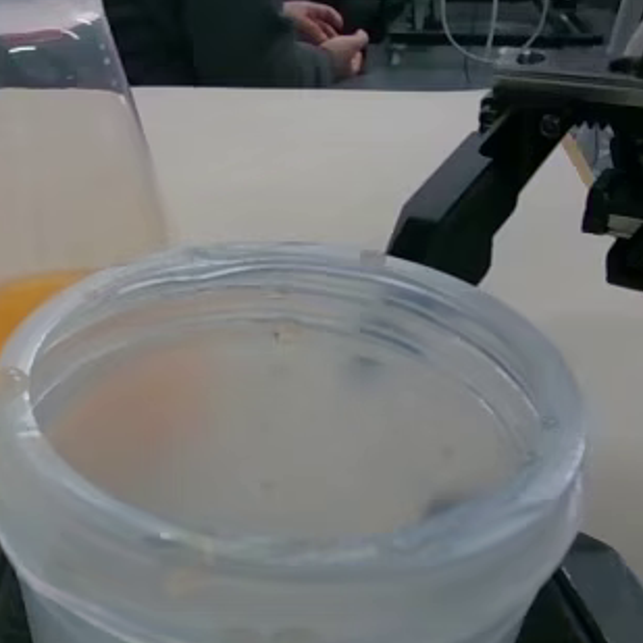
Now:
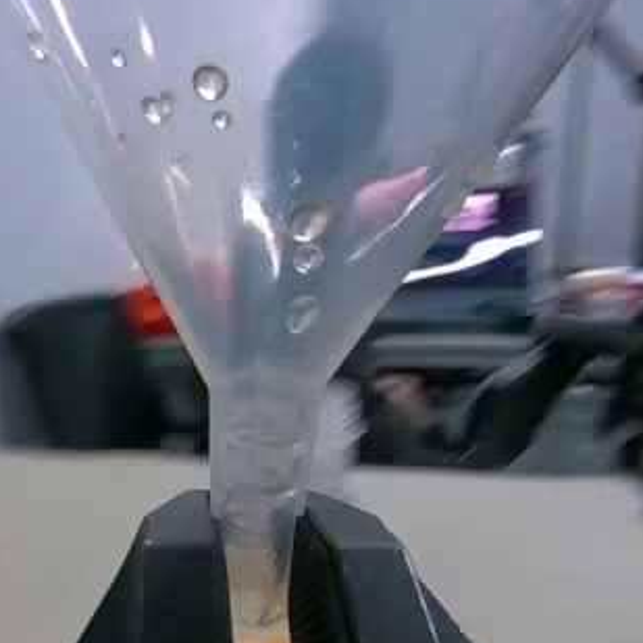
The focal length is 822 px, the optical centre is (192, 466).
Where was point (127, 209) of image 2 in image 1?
moved
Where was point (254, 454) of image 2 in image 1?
moved
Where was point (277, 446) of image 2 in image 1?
moved
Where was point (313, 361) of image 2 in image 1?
moved
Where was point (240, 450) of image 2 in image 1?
moved
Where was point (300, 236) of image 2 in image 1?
moved
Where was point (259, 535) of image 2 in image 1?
moved
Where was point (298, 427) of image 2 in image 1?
moved
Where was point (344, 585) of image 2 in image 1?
on the gripper
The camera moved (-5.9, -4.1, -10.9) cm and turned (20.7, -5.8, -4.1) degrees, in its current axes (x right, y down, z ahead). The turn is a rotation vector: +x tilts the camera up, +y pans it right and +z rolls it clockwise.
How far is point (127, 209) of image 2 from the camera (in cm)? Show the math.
Match in image 1: it moved, so can't triangulate
Depth ≈ 8.6 cm
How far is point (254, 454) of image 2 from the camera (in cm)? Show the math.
Match in image 1: it moved, so can't triangulate
Depth ≈ 9.0 cm
